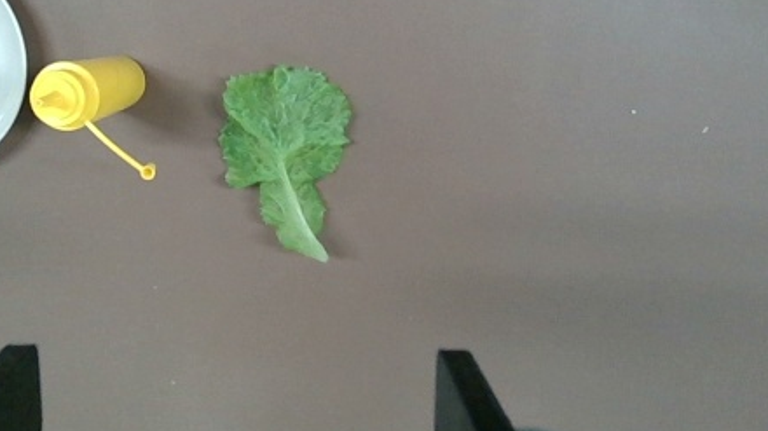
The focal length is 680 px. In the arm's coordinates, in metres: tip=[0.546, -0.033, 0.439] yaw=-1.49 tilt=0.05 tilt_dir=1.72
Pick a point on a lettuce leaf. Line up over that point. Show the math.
Lettuce leaf: pixel (281, 138)
Where the gripper would land: (295, 130)
Gap right in the image ≈ -0.012 m
Gap up in the image ≈ -0.007 m
Image right, in the arm's axes = (cos(yaw), sin(yaw)) = (cos(-1.49), sin(-1.49)) = (0.081, -0.997)
Image up, in the arm's axes = (-sin(yaw), cos(yaw)) = (0.997, 0.081)
Move = gap right · image right + gap up · image up = -0.012 · (0.081, -0.997) + (-0.007) · (0.997, 0.081) = (-0.008, 0.011) m
Goal = tip + move = (0.546, -0.033) + (-0.008, 0.011) = (0.538, -0.022) m
Distance to move = √((-0.008)² + 0.011²) = 0.014 m
Lined up already (within 0.02 m)? 0.014 < 0.02, so yes
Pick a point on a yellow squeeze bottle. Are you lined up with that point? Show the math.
Yellow squeeze bottle: pixel (72, 95)
Where the gripper would land: (295, 130)
Gap right in the image ≈ -0.149 m
Gap up in the image ≈ 0.042 m
Image right, in the arm's axes = (cos(yaw), sin(yaw)) = (cos(-1.49), sin(-1.49)) = (0.081, -0.997)
Image up, in the arm's axes = (-sin(yaw), cos(yaw)) = (0.997, 0.081)
Move = gap right · image right + gap up · image up = -0.149 · (0.081, -0.997) + 0.042 · (0.997, 0.081) = (0.030, 0.152) m
Goal = tip + move = (0.546, -0.033) + (0.030, 0.152) = (0.576, 0.119) m
Distance to move = √(0.030² + 0.152²) = 0.155 m
Lined up (within 0.02 m)? 0.155 ≥ 0.02, so no
